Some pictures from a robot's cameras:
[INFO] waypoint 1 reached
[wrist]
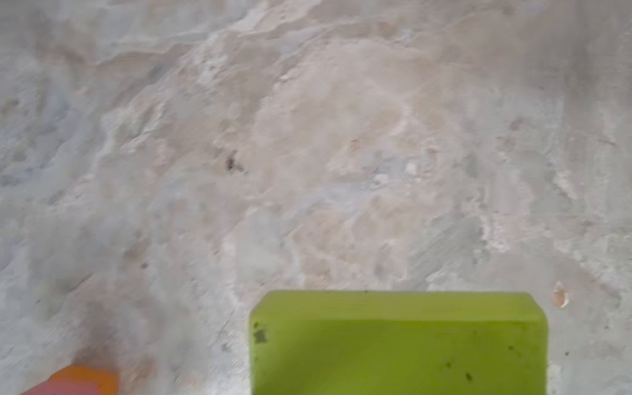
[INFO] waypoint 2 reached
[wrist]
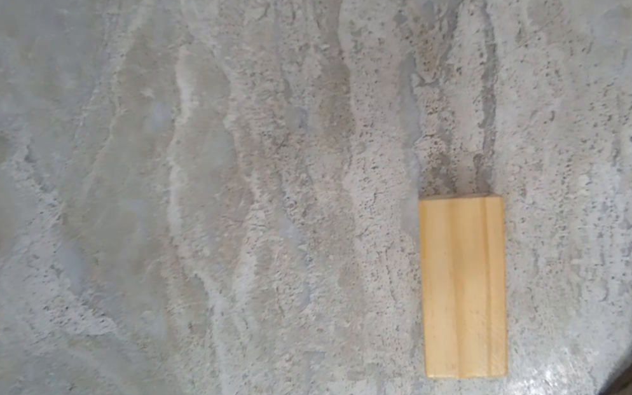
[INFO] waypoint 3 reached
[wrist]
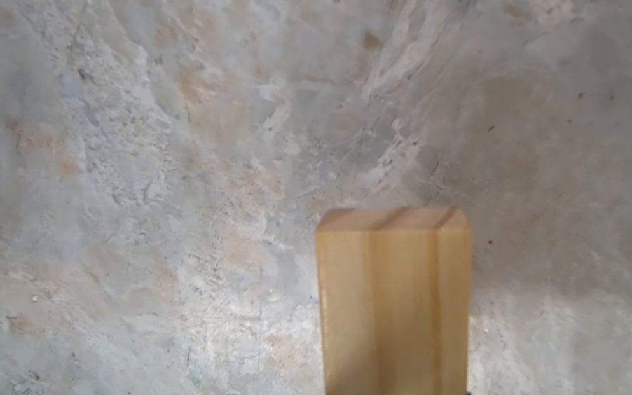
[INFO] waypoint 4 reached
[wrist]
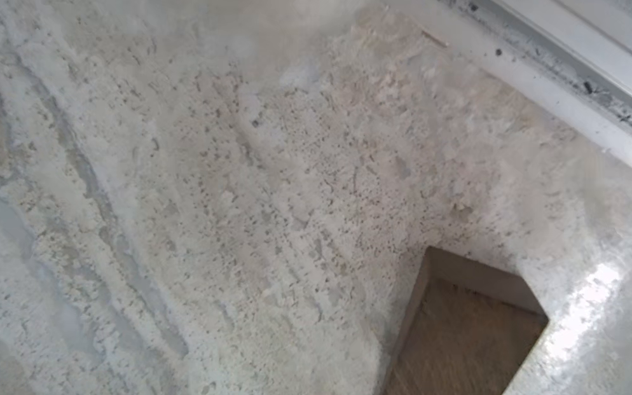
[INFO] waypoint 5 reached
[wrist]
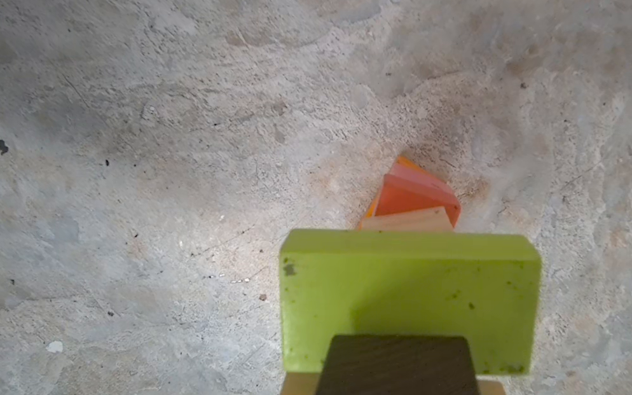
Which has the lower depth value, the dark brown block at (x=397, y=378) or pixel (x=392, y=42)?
the dark brown block at (x=397, y=378)
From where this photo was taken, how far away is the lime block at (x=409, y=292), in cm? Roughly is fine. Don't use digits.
ten centimetres
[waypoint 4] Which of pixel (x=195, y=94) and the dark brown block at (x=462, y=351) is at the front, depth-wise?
the dark brown block at (x=462, y=351)
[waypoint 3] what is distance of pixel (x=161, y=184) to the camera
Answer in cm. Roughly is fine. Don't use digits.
fifteen centimetres
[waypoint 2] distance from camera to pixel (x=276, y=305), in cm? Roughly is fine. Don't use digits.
eighteen centimetres
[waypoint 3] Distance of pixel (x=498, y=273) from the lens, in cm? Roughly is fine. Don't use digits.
twelve centimetres
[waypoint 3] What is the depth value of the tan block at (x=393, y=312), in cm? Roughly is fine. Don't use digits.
eight centimetres
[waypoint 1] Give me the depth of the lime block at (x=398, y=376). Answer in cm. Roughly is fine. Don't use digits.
eight centimetres
